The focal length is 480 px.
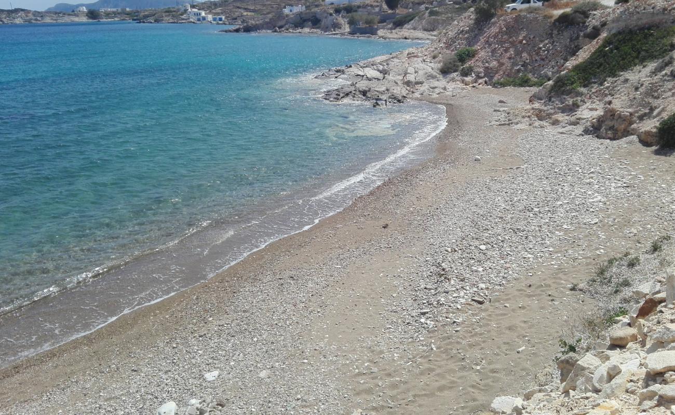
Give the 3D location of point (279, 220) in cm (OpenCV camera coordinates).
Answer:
(-246, 54, 2039)

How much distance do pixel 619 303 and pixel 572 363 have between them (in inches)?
115

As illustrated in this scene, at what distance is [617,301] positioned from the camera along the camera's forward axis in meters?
10.4

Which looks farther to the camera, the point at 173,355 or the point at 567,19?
the point at 567,19

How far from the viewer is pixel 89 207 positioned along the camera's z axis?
21.6m

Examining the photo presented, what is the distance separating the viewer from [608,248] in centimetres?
1294

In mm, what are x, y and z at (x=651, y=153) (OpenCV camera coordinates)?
(12368, -2135, 19016)

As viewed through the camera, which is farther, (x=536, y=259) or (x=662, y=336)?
(x=536, y=259)

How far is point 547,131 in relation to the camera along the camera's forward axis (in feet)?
88.1

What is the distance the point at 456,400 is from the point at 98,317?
1100 cm

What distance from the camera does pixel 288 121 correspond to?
3672cm

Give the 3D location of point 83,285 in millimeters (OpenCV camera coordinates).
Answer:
(-8461, 2589, 16125)

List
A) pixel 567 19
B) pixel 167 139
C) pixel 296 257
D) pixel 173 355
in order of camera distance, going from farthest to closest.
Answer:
pixel 567 19, pixel 167 139, pixel 296 257, pixel 173 355

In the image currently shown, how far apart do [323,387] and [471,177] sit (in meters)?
14.3

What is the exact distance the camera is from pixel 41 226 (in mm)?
19844

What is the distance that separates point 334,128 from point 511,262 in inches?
902

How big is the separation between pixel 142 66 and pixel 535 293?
233ft

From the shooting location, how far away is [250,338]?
12391mm

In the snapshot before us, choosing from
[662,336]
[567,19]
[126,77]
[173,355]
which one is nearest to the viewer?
[662,336]

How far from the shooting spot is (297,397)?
999cm

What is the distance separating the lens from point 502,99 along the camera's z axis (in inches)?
1457

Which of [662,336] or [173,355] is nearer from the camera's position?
[662,336]

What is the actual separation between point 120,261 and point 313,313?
8.30 m
